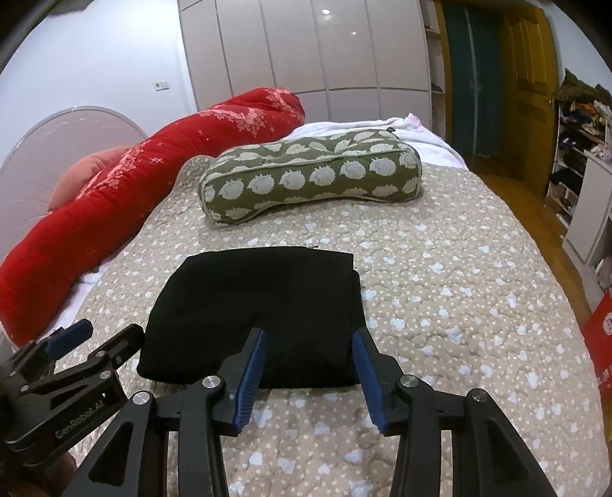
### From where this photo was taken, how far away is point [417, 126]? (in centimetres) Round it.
I'd say 102 centimetres.

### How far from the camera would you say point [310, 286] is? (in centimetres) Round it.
22 centimetres.

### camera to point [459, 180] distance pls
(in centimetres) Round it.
Roughly 48 centimetres.

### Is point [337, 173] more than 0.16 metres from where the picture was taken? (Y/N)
Y

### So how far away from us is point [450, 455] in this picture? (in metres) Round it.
It's roughly 0.11 metres from the lens.

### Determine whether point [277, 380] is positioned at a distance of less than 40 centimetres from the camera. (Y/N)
Y

